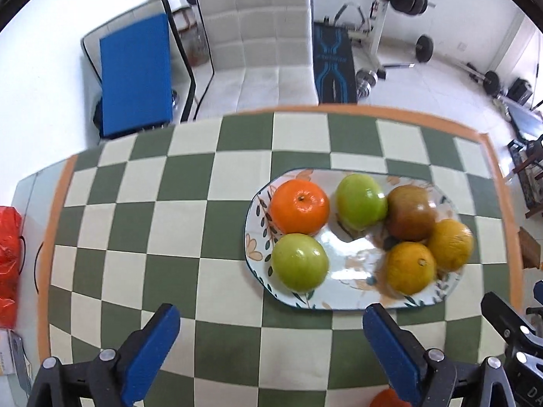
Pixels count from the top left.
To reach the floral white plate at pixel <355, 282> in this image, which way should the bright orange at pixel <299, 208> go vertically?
down
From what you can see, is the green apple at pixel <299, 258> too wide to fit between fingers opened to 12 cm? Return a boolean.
False
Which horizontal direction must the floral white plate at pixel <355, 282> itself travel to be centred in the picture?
left
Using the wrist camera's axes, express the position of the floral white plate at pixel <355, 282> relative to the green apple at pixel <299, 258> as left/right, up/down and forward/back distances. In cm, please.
right by 6.9, down by 3.2 and forward by 4.2
